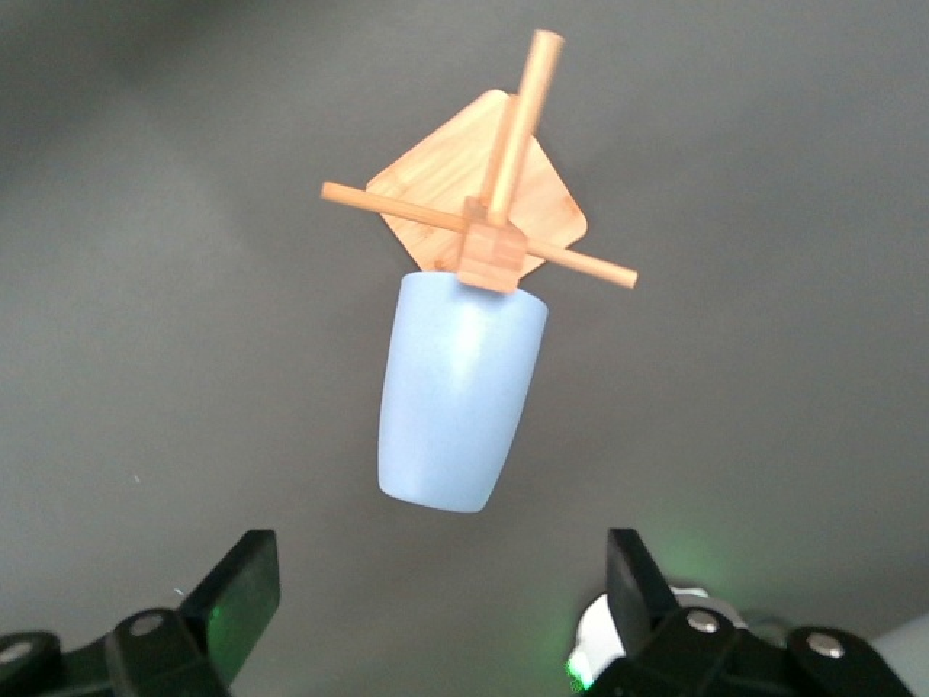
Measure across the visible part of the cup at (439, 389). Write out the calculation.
Actual span ≈ 6.8 cm
Edge pixels: (385, 377), (521, 408)
Span in the image = √((521 − 385)² + (408 − 377)²) = 139 px
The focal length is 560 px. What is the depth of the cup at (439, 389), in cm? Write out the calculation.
Depth = focal length × actual span ÷ span in the image = 560 × 6.8 ÷ 139 = 27.4 cm
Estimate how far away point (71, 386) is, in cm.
60.4
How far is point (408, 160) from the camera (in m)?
0.54
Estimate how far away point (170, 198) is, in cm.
55.2
